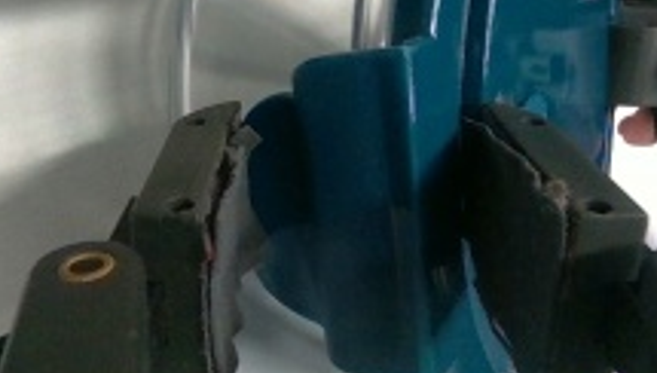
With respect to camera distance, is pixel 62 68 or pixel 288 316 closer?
pixel 62 68

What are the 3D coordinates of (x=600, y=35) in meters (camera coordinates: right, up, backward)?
(0.079, 0.044, -0.193)

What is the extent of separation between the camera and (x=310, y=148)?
100 millimetres

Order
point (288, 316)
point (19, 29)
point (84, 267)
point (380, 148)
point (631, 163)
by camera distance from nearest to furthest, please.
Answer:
point (84, 267) → point (380, 148) → point (19, 29) → point (288, 316) → point (631, 163)

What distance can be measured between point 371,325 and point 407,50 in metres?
0.042

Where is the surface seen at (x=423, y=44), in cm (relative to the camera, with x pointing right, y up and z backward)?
(1.3, 2.0, -9.2)

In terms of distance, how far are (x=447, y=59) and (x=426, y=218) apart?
0.92 inches

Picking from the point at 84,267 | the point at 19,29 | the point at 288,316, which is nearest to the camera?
the point at 84,267

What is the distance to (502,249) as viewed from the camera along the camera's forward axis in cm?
9.2

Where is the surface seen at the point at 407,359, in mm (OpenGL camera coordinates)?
(12, -26, -103)

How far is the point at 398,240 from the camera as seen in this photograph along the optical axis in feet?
0.318

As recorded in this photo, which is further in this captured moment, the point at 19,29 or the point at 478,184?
the point at 19,29

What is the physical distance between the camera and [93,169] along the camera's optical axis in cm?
15.0

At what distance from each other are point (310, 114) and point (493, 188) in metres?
0.028

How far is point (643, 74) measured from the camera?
0.637ft

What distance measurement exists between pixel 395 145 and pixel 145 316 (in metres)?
0.044

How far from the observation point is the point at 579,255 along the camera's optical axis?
0.074 metres

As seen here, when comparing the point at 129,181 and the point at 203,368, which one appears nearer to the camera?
the point at 203,368

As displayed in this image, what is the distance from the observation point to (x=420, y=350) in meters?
0.102

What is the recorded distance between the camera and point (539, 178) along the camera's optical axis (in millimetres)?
84

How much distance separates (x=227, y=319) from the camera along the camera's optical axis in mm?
85

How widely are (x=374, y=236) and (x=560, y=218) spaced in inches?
1.18
